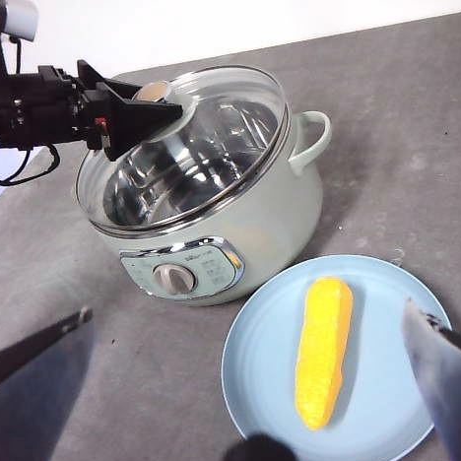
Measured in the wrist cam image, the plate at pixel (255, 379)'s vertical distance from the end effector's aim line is 19.7 cm down.
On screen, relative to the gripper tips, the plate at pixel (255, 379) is lower.
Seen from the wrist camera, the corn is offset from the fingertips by 5.9 cm right.
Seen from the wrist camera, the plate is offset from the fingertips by 0.3 cm right.
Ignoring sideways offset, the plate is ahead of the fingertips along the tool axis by 21.4 cm.
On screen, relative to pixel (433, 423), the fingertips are higher.
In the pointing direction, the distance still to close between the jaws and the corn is 18.9 cm.
